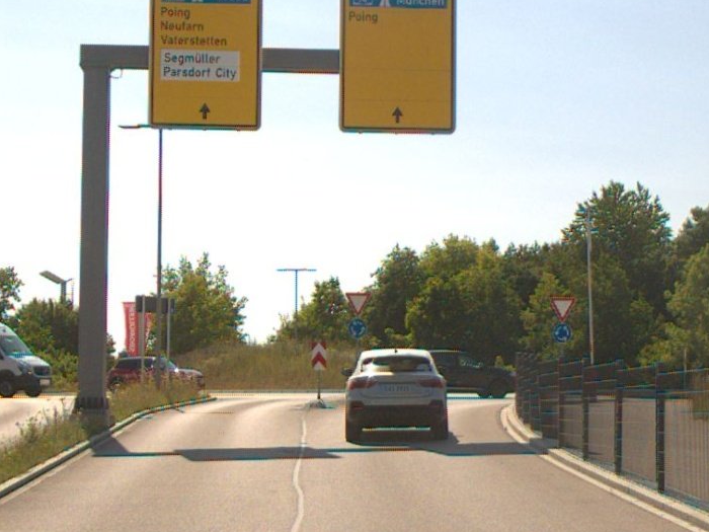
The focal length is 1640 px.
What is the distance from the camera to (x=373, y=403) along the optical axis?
28.1m

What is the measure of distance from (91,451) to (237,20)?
1051 centimetres

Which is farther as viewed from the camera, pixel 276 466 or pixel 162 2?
pixel 162 2

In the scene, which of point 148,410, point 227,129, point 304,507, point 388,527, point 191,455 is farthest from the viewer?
point 148,410

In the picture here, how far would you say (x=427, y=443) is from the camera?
27728 mm

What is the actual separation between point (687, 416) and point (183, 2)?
65.4ft

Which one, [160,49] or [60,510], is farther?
[160,49]

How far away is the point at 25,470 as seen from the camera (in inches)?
853

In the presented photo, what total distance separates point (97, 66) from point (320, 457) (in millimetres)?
12493

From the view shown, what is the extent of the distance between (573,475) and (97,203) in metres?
16.1

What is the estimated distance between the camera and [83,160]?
33780 mm

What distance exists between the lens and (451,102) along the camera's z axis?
3409 cm

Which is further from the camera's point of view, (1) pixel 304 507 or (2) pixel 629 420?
(2) pixel 629 420

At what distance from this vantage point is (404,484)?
19.5 meters

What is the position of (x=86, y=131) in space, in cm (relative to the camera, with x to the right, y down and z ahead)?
(-550, -262, 3391)

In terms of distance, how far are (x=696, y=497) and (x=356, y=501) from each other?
11.9ft

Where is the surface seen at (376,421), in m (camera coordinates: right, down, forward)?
(0.37, 2.55, 28.13)

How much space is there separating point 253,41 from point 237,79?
844 millimetres

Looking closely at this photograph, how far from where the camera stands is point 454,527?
14792 mm

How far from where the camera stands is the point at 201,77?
1337 inches

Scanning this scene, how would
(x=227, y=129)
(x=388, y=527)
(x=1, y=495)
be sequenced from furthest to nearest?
(x=227, y=129) > (x=1, y=495) > (x=388, y=527)

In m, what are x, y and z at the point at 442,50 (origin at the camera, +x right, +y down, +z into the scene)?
(1.82, -4.26, 34.20)

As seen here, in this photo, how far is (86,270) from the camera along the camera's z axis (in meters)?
33.7
